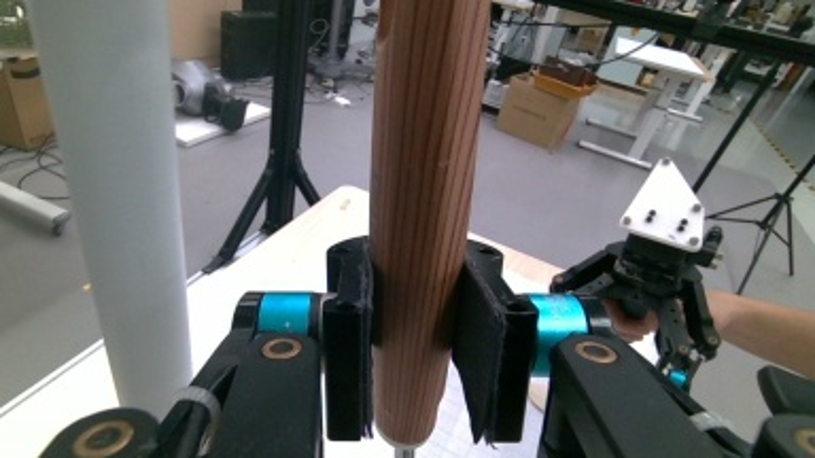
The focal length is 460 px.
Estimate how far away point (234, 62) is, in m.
3.072
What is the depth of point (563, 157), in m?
3.025
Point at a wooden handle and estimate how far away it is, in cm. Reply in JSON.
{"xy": [431, 30], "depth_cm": 7.1}
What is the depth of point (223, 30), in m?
3.034
